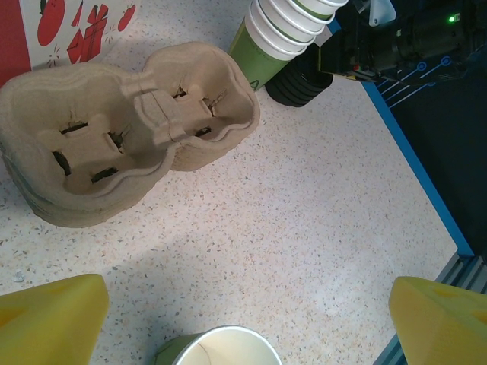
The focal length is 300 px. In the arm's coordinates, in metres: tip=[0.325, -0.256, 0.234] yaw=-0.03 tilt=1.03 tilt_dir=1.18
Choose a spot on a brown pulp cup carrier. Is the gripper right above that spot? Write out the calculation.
Brown pulp cup carrier: pixel (92, 133)
Where the gripper would land: (124, 313)
Gap right in the picture: about -0.061 m
Gap up in the picture: about 0.133 m
Picture right, in the arm's axes = (cos(yaw), sin(yaw)) = (cos(-0.03), sin(-0.03)) = (1.000, -0.030)
Picture up, in the arm's axes = (-sin(yaw), cos(yaw)) = (0.030, 1.000)
Move = gap right * picture right + gap up * picture up = -0.061 * (1.000, -0.030) + 0.133 * (0.030, 1.000) = (-0.057, 0.135) m
New position = tip + move = (0.325, -0.256) + (-0.057, 0.135) = (0.268, -0.121) m
Distance to move = sqrt((-0.057)^2 + 0.135^2) = 0.147 m
Lined up (within 0.02 m)? 0.147 >= 0.02, so no
